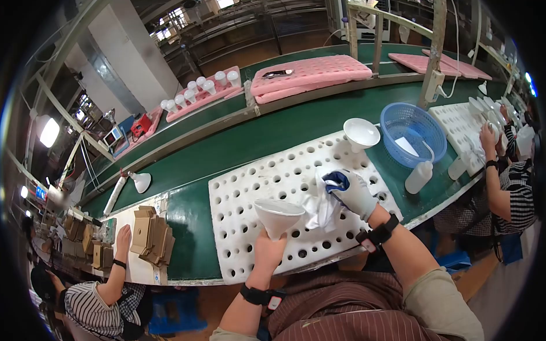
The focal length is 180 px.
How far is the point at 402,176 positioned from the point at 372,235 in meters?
0.304

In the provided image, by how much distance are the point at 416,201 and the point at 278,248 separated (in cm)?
46.6

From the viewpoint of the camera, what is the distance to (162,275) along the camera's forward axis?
0.497m

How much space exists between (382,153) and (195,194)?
0.722m

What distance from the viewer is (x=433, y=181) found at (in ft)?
1.453

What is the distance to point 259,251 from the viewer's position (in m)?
0.364

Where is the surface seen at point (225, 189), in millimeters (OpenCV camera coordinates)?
(-162, 62, 587)

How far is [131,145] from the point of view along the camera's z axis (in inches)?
39.54

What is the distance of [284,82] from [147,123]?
3.176 ft

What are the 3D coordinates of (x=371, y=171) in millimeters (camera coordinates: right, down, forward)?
(309, 1, 500)

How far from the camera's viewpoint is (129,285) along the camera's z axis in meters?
0.568

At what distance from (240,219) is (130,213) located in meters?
0.694

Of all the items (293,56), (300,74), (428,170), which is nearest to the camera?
(428,170)

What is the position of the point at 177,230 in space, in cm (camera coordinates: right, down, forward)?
(-36.5, 22.5, 58.2)

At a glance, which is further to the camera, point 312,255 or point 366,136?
point 366,136

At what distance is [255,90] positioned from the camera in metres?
0.707

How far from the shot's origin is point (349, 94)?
2.493ft

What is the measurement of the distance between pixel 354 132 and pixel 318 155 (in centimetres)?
14.4

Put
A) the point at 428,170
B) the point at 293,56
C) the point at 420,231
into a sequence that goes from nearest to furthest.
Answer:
the point at 428,170 → the point at 420,231 → the point at 293,56

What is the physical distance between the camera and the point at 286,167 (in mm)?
575

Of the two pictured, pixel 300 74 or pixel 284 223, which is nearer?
pixel 284 223

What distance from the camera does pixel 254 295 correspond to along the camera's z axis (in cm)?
33.2
